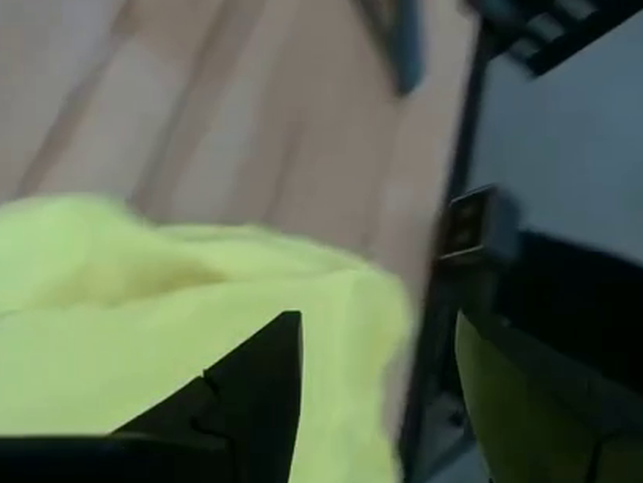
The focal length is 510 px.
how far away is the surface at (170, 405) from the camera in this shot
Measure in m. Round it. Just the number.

0.07

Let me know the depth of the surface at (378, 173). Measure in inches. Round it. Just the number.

13

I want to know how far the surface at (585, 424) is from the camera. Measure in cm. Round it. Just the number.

6

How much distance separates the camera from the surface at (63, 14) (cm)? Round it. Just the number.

27

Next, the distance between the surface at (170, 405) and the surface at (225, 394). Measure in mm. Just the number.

7

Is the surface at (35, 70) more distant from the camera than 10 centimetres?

yes

